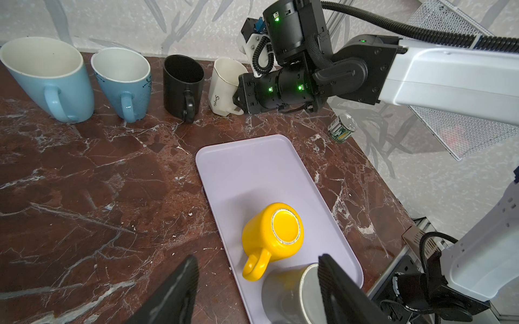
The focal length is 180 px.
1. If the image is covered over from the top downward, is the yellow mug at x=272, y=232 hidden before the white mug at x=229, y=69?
No.
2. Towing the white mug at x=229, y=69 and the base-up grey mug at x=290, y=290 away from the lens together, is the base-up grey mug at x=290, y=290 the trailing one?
Yes.
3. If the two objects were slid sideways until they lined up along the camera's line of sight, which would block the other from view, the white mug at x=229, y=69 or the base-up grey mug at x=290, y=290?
The base-up grey mug.
